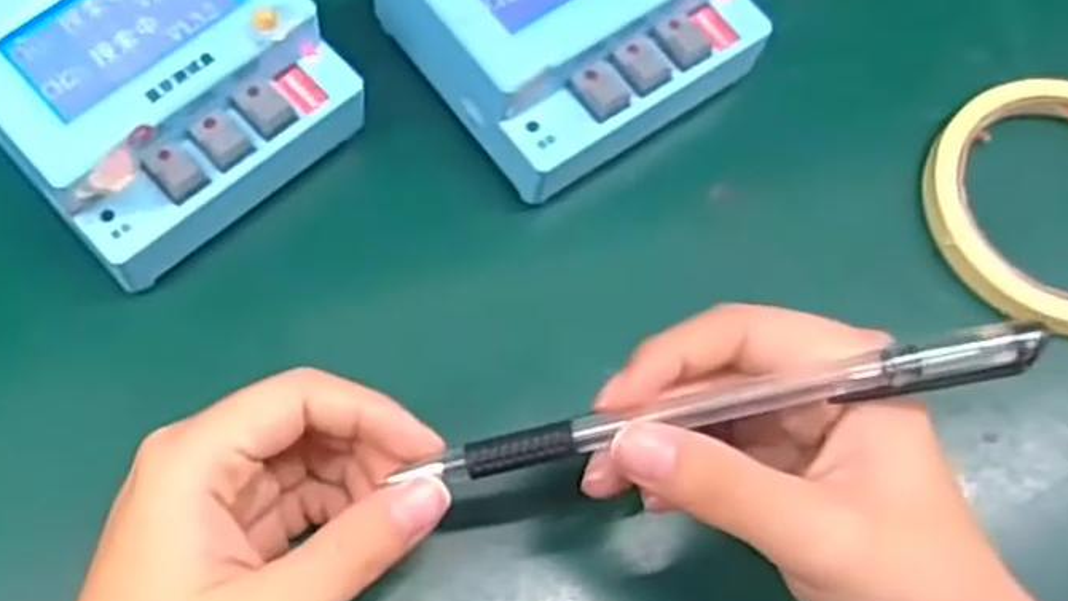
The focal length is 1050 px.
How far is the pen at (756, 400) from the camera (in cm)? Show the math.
Edges: (389, 480), (1045, 346)
True size parallel to the image plane: about 16.5 cm
Apparent size = sqrt((1045 - 389)^2 + (480 - 346)^2) = 670 px
Distance from the camera = focal length * true size / apparent size = 1050 * 16.5 / 670 = 25.9 cm
